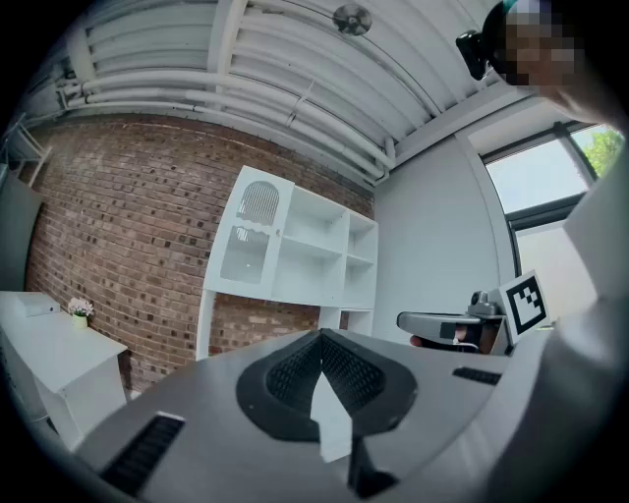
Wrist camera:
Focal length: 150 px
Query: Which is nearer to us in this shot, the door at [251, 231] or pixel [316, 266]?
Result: Going with the door at [251, 231].
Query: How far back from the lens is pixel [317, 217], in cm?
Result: Looks like 109.4 centimetres.
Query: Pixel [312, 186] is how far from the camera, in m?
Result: Its depth is about 1.232 metres.
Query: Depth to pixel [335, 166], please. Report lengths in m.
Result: Maybe 1.393 metres.
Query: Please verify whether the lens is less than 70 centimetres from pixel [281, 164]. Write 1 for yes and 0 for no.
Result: 0
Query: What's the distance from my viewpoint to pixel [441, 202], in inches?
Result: Roughly 36.8 inches from the viewpoint.
